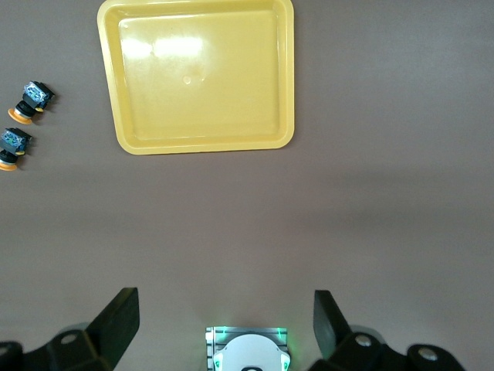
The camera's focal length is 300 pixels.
Could you work out how far sideways the hand must move to line up with the yellow tray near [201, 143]? No need to be exact.
Answer:
Just about 3 in to the left.
How far does the hand have to reach forward to get level with the yellow tray? No need to be exact.
Answer:
The yellow tray: 17 in.
wrist camera: gripper needs up or down to point at the yellow tray?
Answer:
The answer is up.
